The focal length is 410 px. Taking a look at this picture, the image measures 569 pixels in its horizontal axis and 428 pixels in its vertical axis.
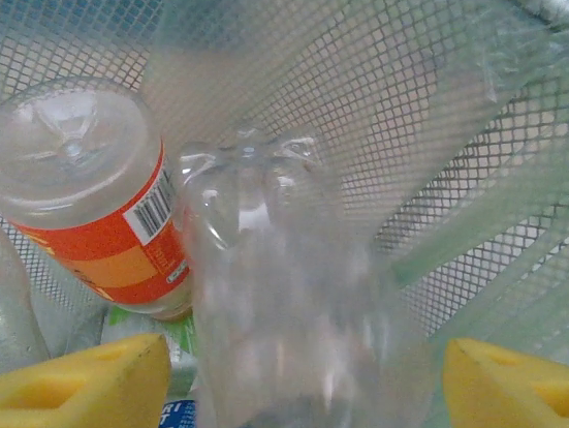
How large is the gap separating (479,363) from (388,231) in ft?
0.388

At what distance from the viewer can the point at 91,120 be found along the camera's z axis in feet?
0.423

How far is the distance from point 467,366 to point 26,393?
0.267 ft

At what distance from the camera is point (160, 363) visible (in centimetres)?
9.1

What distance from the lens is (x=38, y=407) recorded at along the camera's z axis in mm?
73

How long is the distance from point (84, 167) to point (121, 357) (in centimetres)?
7.3

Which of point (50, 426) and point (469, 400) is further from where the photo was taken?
point (469, 400)

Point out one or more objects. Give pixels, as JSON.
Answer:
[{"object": "blurred clear bottle", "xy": [292, 303]}, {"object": "orange-labelled bottle", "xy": [96, 210]}]

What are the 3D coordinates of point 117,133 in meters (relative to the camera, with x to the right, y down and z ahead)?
(-0.054, -0.026, 0.132)

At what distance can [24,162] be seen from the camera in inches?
5.06

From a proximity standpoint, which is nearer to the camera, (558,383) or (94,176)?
(558,383)

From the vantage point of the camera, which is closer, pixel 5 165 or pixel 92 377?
pixel 92 377

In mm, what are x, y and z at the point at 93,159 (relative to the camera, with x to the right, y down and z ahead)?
(-61, -17, 132)

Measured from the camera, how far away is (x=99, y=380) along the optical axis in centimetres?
7.1

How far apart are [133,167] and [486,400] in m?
0.118

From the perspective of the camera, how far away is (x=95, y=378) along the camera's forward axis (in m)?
0.071

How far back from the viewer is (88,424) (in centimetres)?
6.3

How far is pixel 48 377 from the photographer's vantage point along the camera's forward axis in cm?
7.3
